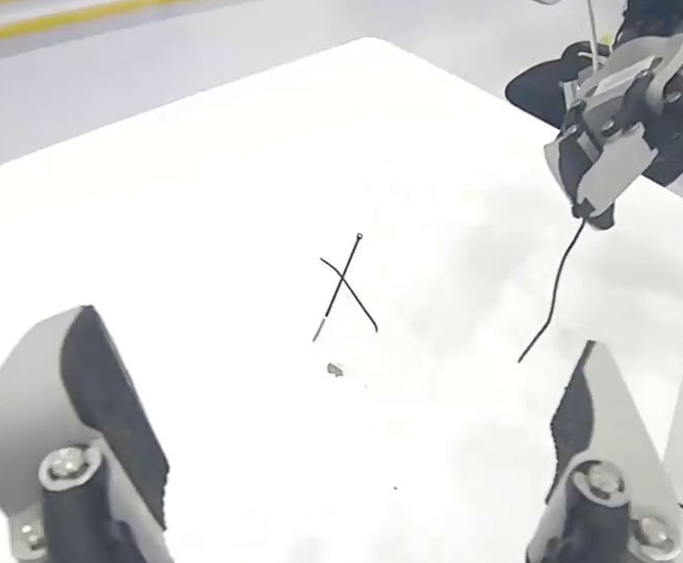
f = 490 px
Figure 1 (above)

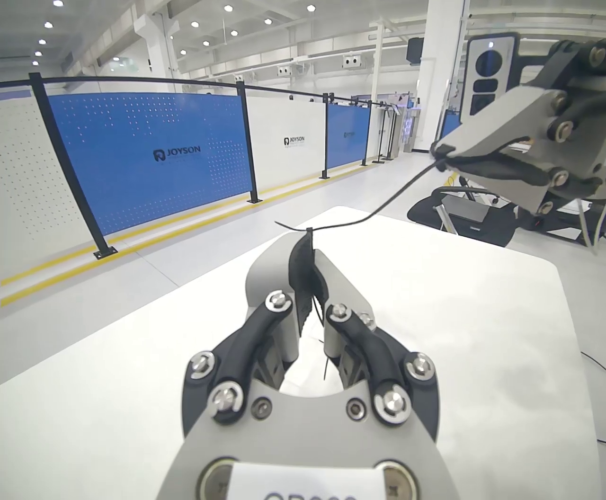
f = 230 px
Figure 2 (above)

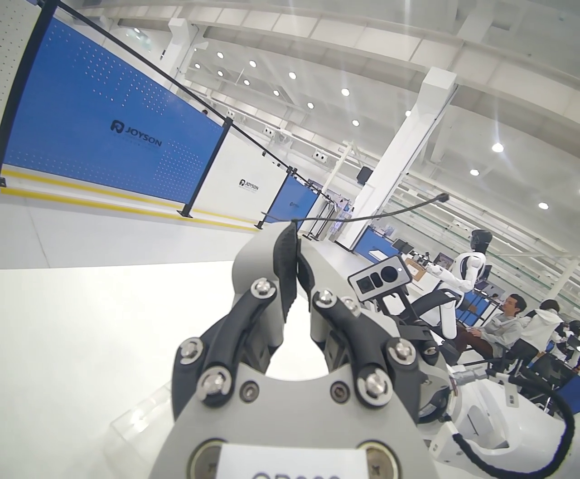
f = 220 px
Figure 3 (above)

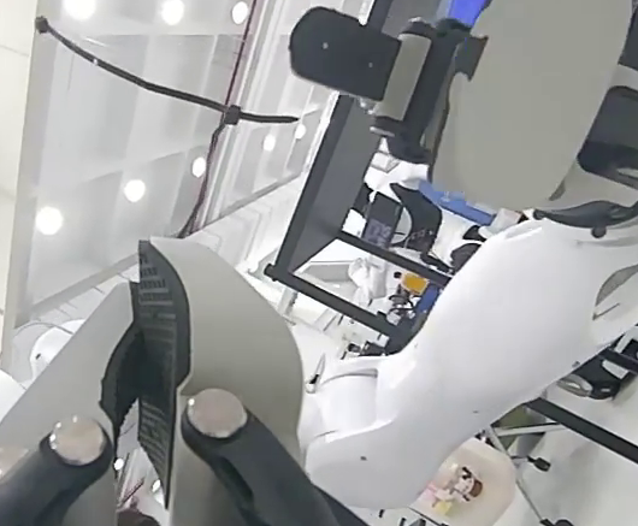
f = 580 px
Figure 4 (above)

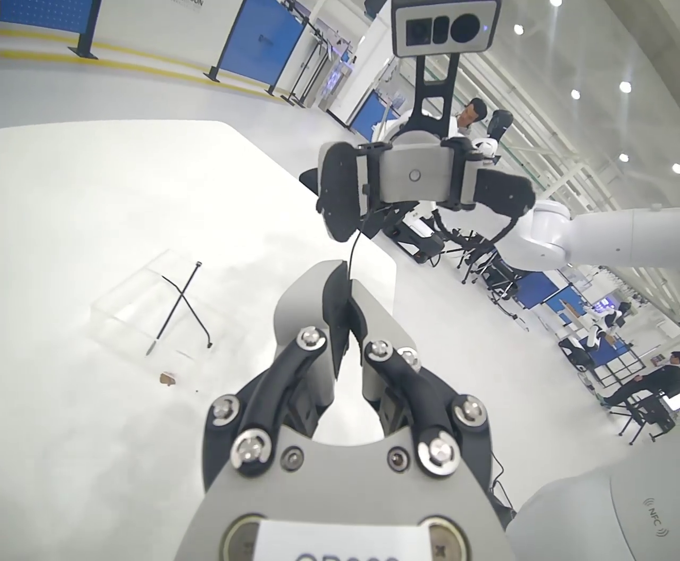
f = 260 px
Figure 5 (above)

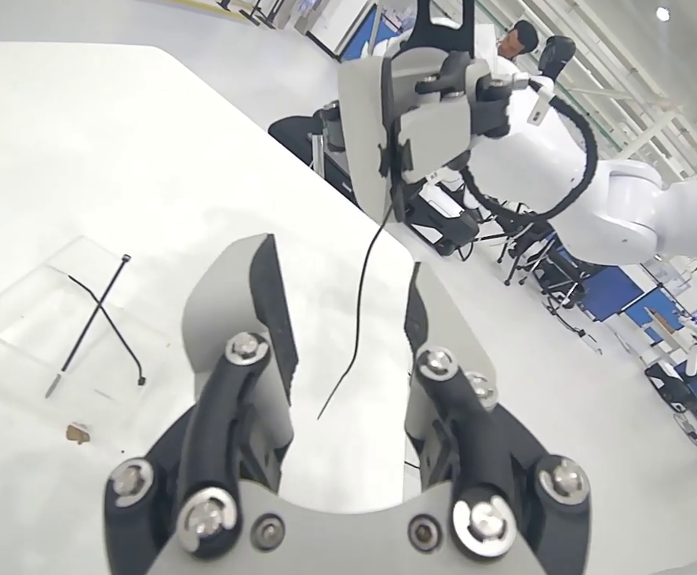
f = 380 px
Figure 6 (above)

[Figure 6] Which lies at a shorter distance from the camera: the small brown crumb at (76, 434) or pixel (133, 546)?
Pixel (133, 546)
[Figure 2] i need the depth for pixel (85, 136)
133.1 cm
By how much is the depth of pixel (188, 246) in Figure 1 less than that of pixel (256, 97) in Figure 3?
545.6 cm
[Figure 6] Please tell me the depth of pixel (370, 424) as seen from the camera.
36.6 cm
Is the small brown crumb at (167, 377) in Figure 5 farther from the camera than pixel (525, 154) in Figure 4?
Yes
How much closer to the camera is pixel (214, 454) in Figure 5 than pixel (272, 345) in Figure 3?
3.3 cm
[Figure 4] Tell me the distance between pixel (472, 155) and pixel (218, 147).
529.9 cm
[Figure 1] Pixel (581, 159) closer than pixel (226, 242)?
Yes
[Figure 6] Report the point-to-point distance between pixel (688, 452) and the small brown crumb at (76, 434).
471.0 cm
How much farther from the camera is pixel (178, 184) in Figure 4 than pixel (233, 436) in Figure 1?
472.5 cm
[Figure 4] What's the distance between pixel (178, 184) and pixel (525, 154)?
508.1 cm
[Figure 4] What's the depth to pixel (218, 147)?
527.3 cm
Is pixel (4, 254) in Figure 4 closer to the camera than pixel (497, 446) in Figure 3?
No
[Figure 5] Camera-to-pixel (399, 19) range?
14.8 cm
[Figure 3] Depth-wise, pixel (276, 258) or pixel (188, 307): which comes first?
Pixel (276, 258)
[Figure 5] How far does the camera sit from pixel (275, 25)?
285.4 cm
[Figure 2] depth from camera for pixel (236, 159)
221.6 cm
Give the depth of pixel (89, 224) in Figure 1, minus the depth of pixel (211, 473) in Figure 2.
36.4 cm
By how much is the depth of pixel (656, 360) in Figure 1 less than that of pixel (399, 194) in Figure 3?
534.7 cm
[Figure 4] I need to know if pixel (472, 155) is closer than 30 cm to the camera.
Yes
